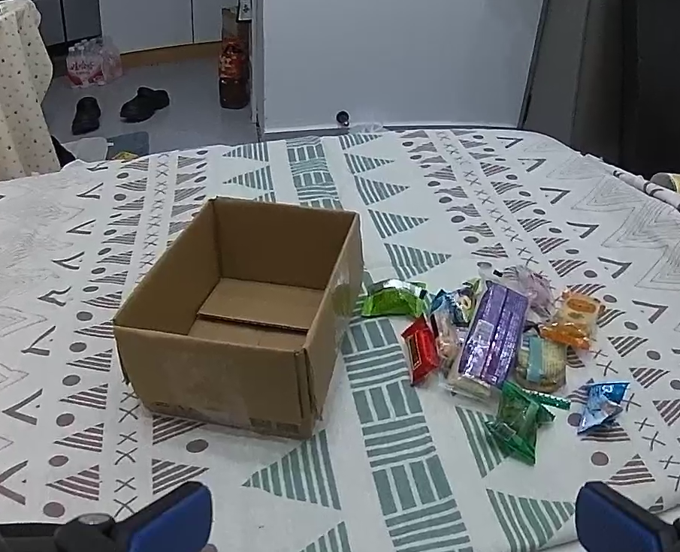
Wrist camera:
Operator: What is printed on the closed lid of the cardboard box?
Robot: The cardboard box isn't closed; its top is open and you can see inside.
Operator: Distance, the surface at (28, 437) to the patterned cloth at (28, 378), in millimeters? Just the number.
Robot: 75
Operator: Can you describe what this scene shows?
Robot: An open cardboard box sits on a table covered with a white cloth printed with triangles, dots and stripes, next to a small pile of colourful wrapped snacks. Two blue-padded gripper fingers show at the bottom edge. Behind the table are a pale door, some dark shoes on the floor and a bottle of dark liquid.
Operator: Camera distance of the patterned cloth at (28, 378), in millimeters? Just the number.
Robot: 473
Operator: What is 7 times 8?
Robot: 56
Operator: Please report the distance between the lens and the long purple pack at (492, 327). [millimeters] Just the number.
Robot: 476
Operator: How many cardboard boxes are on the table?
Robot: There is one cardboard box on the table.
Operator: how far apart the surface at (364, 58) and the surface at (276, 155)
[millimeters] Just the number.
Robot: 1032
